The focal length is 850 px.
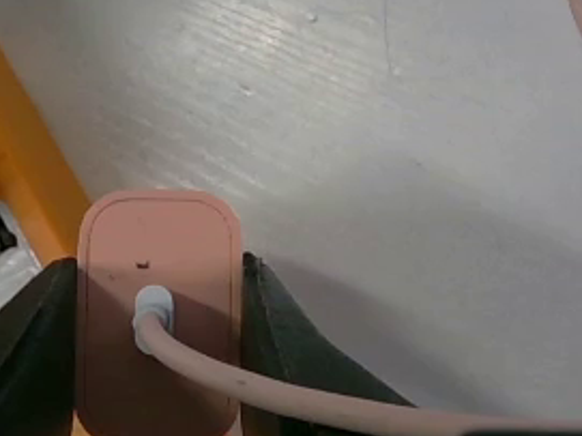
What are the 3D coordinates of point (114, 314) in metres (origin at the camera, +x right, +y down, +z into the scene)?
(-0.024, 0.013, 0.114)

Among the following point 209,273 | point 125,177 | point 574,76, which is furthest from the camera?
point 125,177

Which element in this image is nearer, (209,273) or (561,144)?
(209,273)

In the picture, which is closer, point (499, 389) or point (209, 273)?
point (209, 273)

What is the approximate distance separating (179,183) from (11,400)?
0.138 meters

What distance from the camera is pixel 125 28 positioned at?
0.734 feet

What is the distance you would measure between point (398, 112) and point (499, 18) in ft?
0.106

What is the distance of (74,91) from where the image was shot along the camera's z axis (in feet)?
0.743

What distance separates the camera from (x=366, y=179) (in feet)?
0.690

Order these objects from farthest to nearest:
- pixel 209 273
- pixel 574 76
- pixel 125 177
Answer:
pixel 125 177
pixel 574 76
pixel 209 273

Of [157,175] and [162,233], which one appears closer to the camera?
[162,233]

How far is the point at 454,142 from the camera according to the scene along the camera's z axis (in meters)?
0.207

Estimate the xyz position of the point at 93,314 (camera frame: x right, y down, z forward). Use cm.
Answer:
(-3.2, 1.5, 13.3)

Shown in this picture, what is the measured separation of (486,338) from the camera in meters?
0.204

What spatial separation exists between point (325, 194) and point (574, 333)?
0.213 ft

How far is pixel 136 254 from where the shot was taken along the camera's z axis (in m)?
0.139

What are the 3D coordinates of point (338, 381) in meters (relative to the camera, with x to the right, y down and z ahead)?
(0.005, 0.019, 0.099)

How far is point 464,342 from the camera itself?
0.205m

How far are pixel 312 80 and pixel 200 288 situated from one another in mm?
90

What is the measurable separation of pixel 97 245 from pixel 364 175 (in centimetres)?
8.9

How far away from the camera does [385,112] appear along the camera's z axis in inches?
8.26

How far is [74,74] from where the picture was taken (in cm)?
22.6
